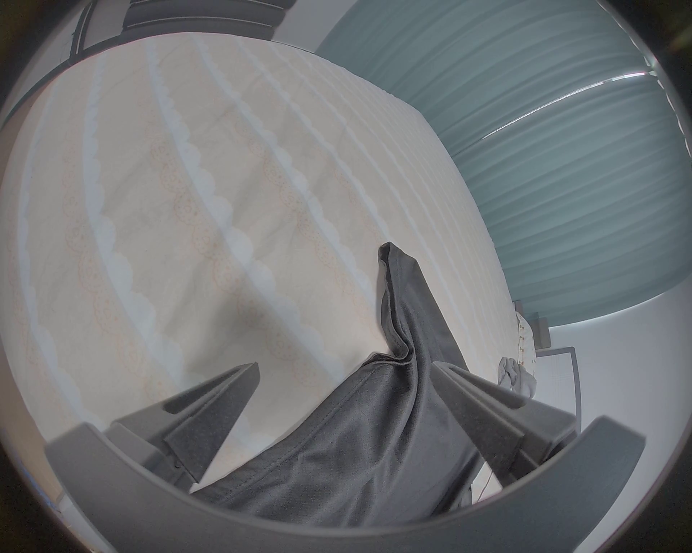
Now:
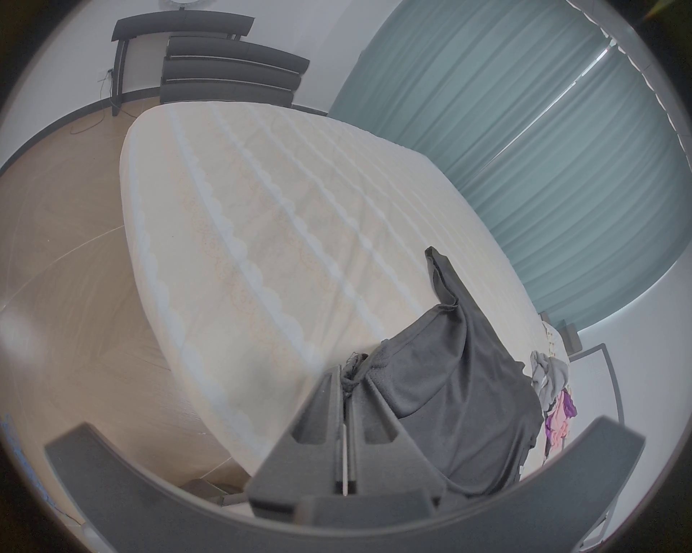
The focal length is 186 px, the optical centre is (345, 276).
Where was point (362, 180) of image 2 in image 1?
[288, 121]
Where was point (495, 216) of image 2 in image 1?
[486, 192]
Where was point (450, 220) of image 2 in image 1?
[434, 192]
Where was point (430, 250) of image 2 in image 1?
[387, 248]
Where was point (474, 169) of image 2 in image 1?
[472, 135]
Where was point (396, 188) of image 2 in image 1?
[356, 138]
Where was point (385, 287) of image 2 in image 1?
[264, 348]
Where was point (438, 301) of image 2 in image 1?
[384, 344]
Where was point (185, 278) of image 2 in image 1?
out of view
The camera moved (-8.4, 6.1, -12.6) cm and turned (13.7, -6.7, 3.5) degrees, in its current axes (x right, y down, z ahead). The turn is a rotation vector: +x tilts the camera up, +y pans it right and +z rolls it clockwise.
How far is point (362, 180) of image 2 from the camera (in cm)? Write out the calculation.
In image 1: (288, 121)
Lens distortion: too large to triangulate
Depth ≈ 33.7 cm
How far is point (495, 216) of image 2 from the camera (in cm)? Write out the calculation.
In image 1: (486, 192)
Lens distortion: too large to triangulate
Depth ≈ 121.0 cm
